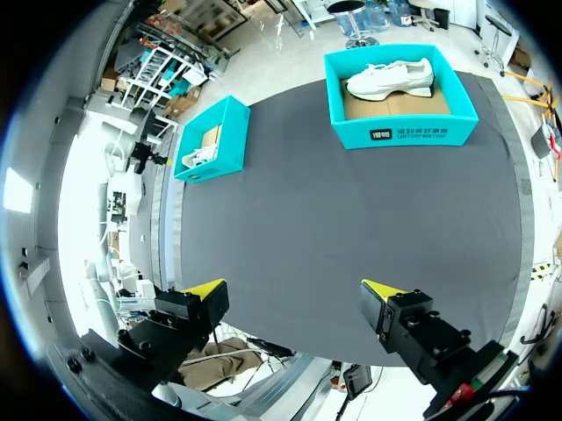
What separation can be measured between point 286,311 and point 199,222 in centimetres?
57.7

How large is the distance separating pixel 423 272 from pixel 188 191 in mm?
1088

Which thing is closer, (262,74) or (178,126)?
(262,74)

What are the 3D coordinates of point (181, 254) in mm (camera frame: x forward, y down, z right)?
(890, 221, -643)

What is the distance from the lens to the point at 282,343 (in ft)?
1.79

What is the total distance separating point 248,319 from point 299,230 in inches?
16.30

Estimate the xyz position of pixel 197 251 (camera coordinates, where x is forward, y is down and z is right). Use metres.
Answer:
(0.805, 0.174, -0.479)

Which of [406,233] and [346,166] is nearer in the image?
[406,233]

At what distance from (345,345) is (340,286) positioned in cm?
20.0

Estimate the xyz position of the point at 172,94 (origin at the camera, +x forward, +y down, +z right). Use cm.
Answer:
(261.1, -256.7, -257.6)

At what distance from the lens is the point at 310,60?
1.53 meters

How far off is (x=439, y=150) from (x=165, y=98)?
5602 mm

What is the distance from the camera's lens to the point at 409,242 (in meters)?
0.40

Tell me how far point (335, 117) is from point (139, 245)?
6.893ft

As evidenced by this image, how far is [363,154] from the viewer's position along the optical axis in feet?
1.56

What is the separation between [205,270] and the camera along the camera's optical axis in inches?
30.15

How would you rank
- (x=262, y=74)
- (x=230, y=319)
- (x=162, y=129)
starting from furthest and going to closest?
(x=162, y=129) → (x=262, y=74) → (x=230, y=319)

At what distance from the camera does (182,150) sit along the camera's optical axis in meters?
0.77

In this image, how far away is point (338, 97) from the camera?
1.483 ft

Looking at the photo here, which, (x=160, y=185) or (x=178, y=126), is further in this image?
(x=178, y=126)

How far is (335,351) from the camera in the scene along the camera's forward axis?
0.46 m

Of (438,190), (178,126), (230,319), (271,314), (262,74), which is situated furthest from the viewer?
(178,126)

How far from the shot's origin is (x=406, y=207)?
0.41 meters
